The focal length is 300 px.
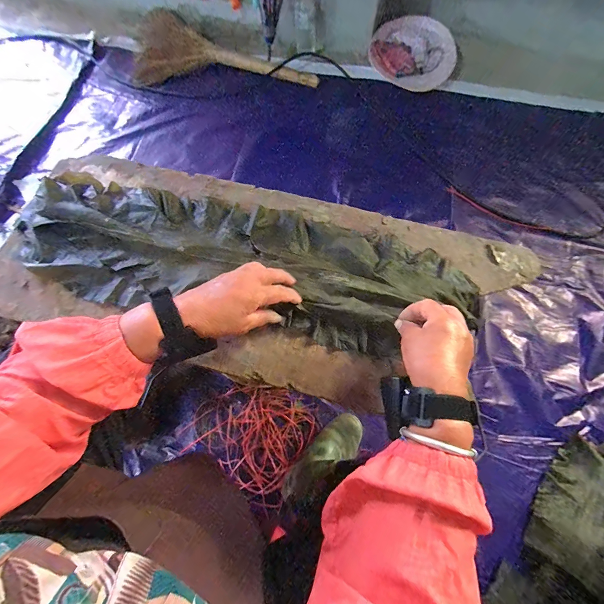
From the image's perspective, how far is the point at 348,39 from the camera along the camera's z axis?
1140 millimetres

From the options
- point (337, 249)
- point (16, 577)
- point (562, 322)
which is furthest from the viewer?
point (562, 322)

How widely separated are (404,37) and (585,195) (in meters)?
0.840

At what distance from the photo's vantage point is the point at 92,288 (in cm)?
41.9

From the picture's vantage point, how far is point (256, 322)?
0.360m

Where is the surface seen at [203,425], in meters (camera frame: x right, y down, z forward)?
(-0.240, 0.301, 0.724)

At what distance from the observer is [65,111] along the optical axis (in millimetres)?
1044

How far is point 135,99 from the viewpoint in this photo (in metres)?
1.070

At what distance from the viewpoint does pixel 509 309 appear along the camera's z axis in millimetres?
844

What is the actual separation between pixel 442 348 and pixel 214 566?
0.678 meters

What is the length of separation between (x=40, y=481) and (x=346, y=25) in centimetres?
151.3

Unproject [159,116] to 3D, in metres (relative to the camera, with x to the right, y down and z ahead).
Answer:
(-0.505, -0.656, 1.046)

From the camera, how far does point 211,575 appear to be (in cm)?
60.8

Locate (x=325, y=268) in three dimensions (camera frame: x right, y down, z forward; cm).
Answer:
(3.4, -5.0, 44.1)

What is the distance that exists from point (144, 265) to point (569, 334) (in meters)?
1.047

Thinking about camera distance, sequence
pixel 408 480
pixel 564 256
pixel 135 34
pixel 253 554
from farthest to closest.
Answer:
1. pixel 135 34
2. pixel 564 256
3. pixel 253 554
4. pixel 408 480

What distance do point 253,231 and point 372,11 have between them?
3.886ft

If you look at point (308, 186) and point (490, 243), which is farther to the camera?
point (308, 186)

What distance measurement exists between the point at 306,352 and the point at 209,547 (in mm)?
553

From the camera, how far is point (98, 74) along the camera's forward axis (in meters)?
1.165

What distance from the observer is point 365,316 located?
39.5 cm

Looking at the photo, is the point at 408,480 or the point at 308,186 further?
the point at 308,186

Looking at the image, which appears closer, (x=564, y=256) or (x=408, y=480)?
(x=408, y=480)
